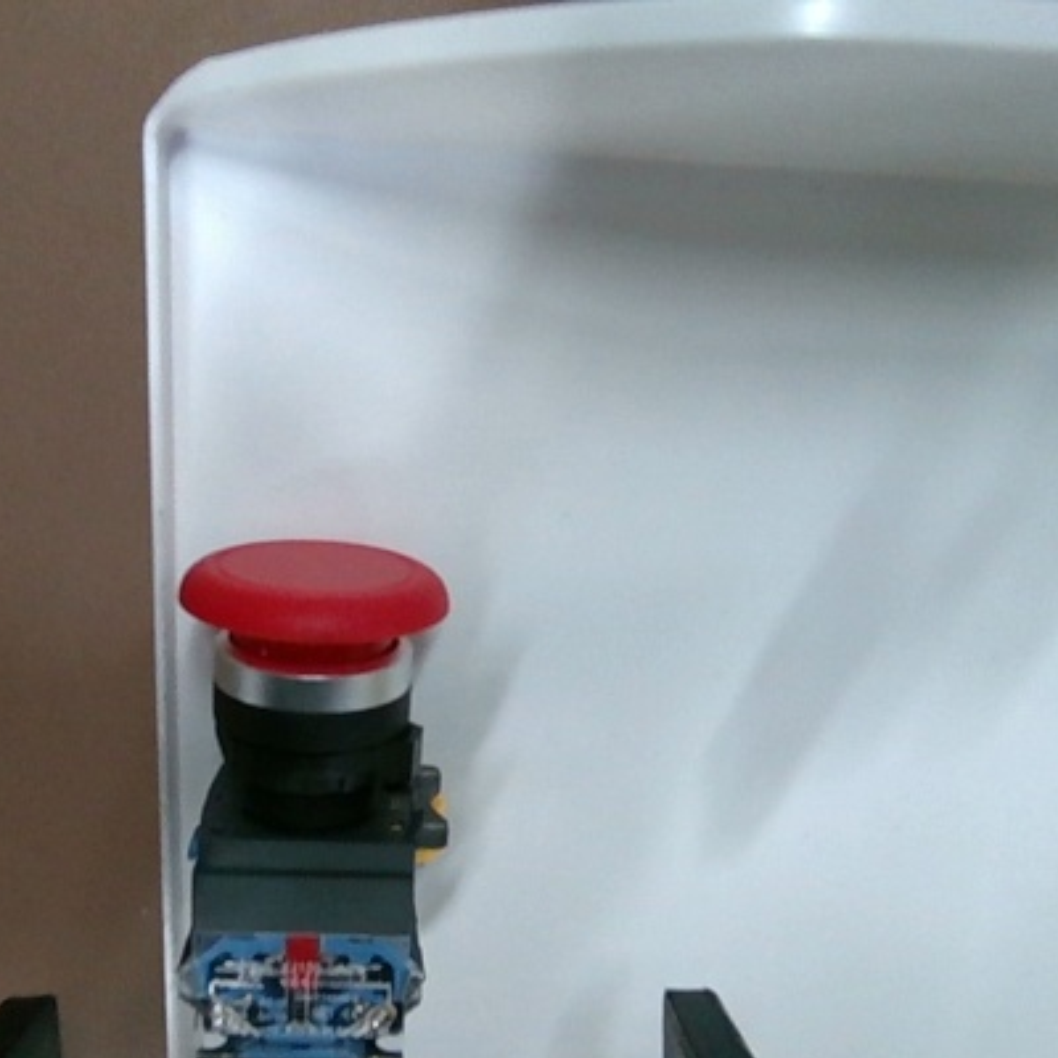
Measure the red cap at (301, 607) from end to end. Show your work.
Actual span ≈ 4.5 cm
Endpoints: (183, 607), (448, 607)
Span in the image = 448 - 183 = 265 px
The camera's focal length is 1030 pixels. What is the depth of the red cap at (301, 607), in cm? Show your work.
Distance from the camera = focal length * actual span / span in the image = 1030 * 4.5 / 265 = 17.5 cm
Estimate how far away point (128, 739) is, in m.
0.33
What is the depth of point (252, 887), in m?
0.17
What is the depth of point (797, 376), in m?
0.20
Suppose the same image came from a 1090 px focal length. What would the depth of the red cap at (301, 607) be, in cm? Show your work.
Distance from the camera = focal length * actual span / span in the image = 1090 * 4.5 / 265 = 18.5 cm
